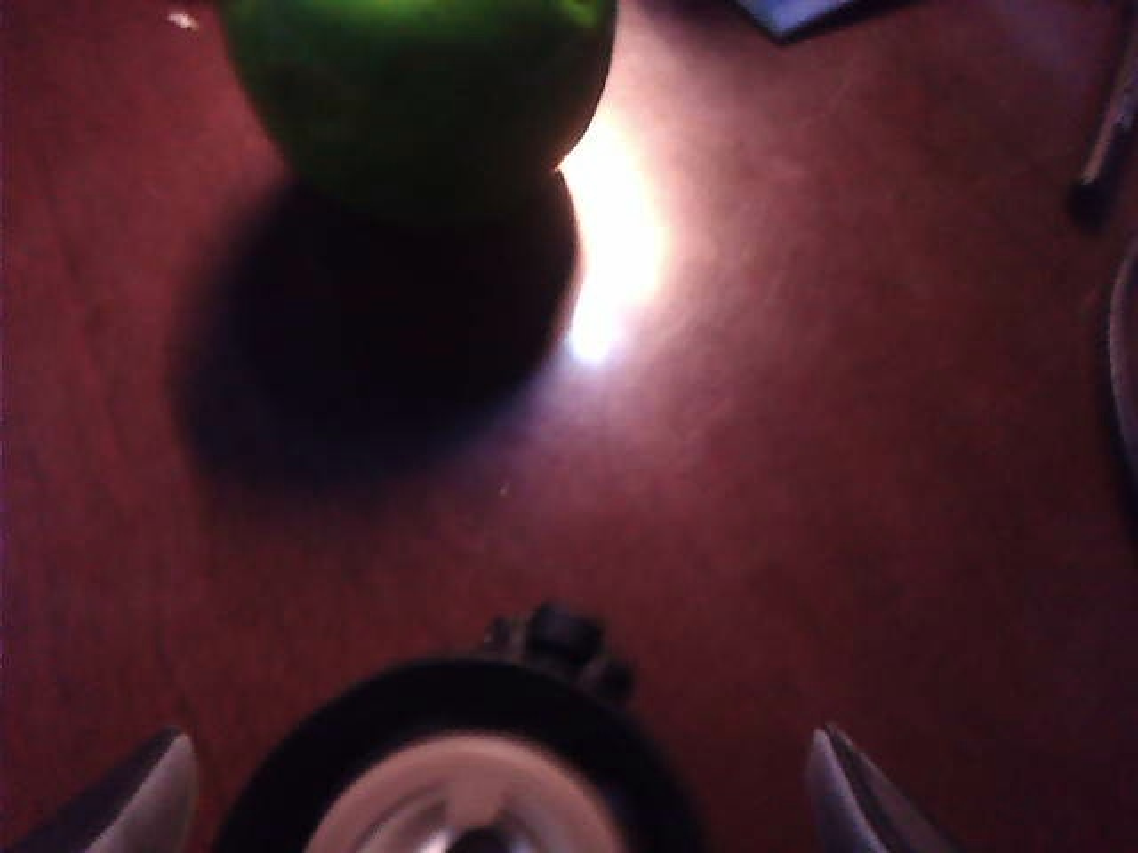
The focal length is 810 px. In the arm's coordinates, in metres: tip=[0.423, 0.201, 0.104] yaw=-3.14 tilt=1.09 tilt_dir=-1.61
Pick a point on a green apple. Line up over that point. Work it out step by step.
Green apple: pixel (424, 111)
Where the gripper would land: (503, 751)
Gap right in the picture ~ -0.022 m
Gap up in the picture ~ 0.102 m
Picture right, in the arm's axes = (cos(yaw), sin(yaw)) = (cos(-3.14), sin(-3.14)) = (-1.000, -0.002)
Picture up, in the arm's axes = (-sin(yaw), cos(yaw)) = (0.002, -1.000)
Move = gap right * picture right + gap up * picture up = -0.022 * (-1.000, -0.002) + 0.102 * (0.002, -1.000) = (0.022, -0.102) m
New position = tip + move = (0.423, 0.201) + (0.022, -0.102) = (0.445, 0.099) m
Length of the move = sqrt(0.022**2 + (-0.102)**2) = 0.104 m
Lined up to begin with (within 0.02 m)? 0.104 >= 0.02, so no
